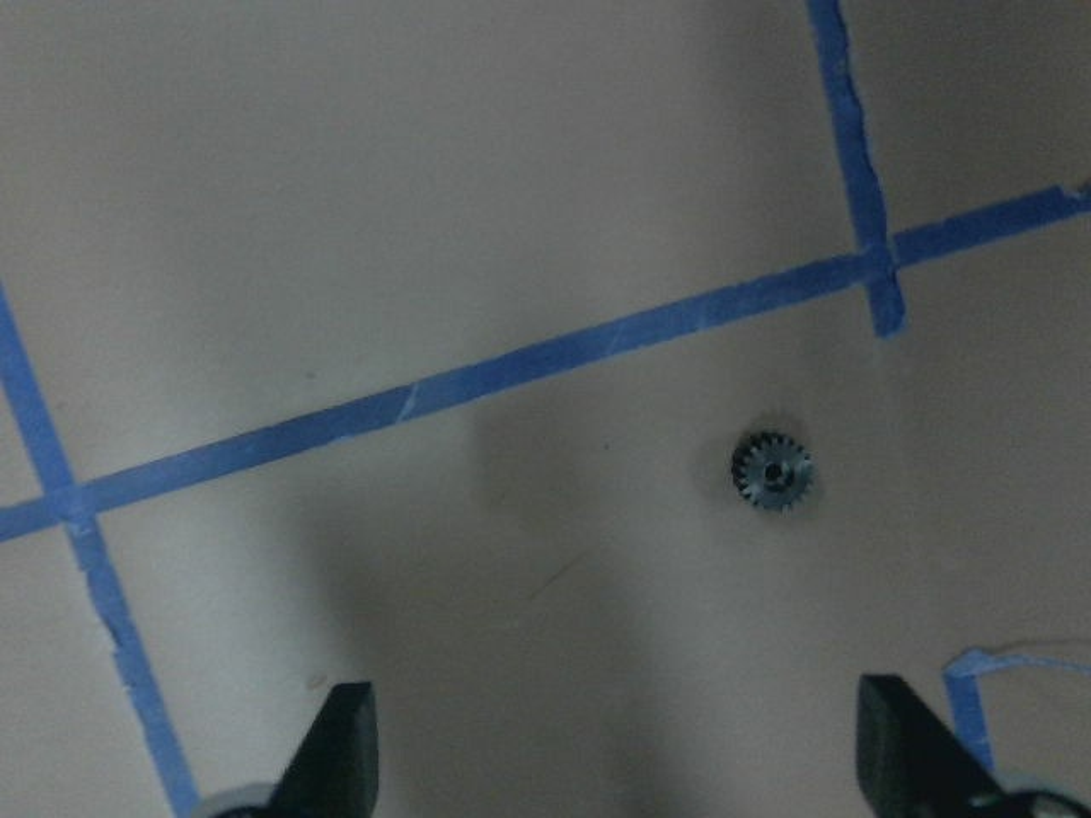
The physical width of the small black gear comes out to 2.4 centimeters.
